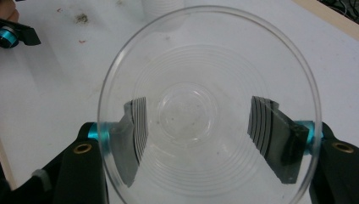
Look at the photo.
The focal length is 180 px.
**How far is the spot at pixel (338, 95) from me, looking through this camera?
1) 2.3 inches
2) 20.5 inches
3) 9.9 inches
4) 4.8 inches**
3

**need distance the spot at pixel (26, 28) to the spot at pixel (338, 95)
1) 15.7 inches
2) 6.3 inches
3) 24.8 inches
4) 10.0 inches**
1

**Hey, which is nearer the camera, the spot at pixel (350, 76) or the spot at pixel (26, 28)?
1) the spot at pixel (26, 28)
2) the spot at pixel (350, 76)**
1

**Who is nearer to the camera, the spot at pixel (93, 47) or the spot at pixel (350, 125)?
1) the spot at pixel (93, 47)
2) the spot at pixel (350, 125)**
2

**how far is the spot at pixel (93, 47) from the spot at pixel (350, 76) in real life
1) 15.3 inches
2) 25.7 inches**
1

